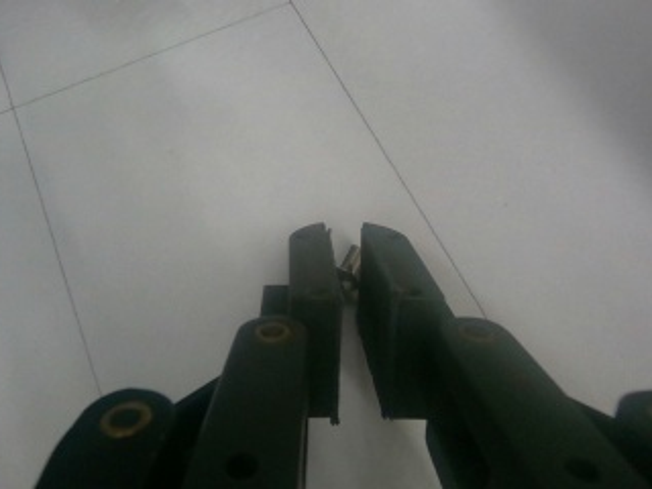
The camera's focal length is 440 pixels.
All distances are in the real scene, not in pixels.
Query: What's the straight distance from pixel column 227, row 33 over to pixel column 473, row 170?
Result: 0.088 m
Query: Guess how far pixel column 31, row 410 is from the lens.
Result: 0.102 m
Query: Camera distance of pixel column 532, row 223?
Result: 0.122 m
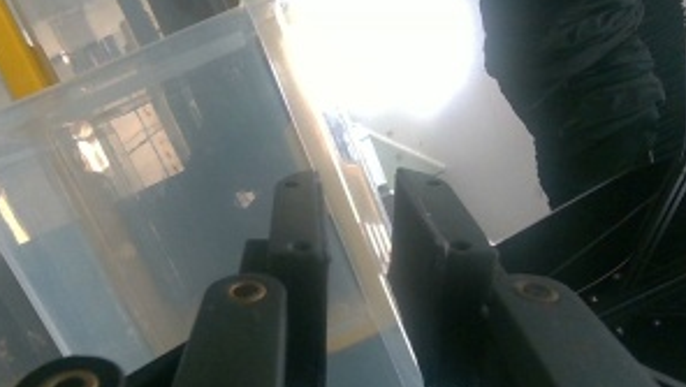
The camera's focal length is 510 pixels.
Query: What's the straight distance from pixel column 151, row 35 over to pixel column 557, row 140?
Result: 1.514 m
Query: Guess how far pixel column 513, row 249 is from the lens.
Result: 1.347 m
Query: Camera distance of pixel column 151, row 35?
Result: 0.192 m
